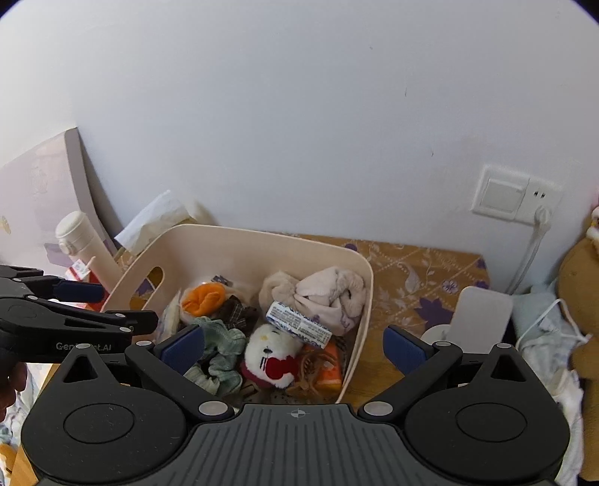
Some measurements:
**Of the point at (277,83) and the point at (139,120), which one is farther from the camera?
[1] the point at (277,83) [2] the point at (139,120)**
[2]

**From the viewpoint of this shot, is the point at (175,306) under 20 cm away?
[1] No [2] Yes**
[1]

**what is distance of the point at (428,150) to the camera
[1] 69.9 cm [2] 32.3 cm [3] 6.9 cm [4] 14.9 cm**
[2]

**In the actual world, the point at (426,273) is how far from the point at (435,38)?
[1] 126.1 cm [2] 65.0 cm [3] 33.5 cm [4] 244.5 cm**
[3]

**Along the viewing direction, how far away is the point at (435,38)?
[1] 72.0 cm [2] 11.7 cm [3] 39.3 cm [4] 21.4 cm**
[4]

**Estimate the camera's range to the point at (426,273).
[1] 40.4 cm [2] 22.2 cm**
[1]

